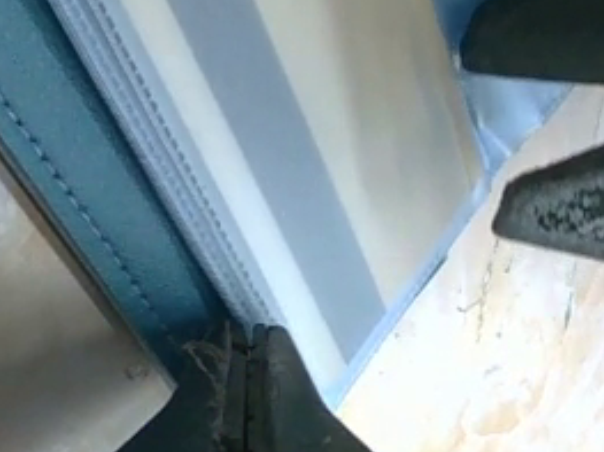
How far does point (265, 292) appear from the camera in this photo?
0.477 ft

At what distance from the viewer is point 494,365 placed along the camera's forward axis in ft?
0.732

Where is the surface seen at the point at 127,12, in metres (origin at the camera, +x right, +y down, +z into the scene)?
(-0.021, -0.026, 0.118)

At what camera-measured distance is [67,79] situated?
12.0 centimetres

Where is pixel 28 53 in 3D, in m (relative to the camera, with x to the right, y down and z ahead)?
(-0.032, -0.020, 0.116)

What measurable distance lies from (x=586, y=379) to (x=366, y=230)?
12.2 cm

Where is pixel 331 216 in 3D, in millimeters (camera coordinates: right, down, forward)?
(4, -1, 155)

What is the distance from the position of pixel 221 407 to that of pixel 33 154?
39 millimetres

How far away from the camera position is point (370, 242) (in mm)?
164

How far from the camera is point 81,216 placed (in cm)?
12.7

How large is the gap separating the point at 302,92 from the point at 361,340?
45 millimetres

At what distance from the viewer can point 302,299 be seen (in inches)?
5.99

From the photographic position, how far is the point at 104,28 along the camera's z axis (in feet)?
0.378

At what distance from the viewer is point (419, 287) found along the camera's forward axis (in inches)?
7.01

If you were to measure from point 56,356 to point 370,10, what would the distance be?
2.78 inches

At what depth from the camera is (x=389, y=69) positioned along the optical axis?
6.30 inches

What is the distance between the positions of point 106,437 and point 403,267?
0.060 m
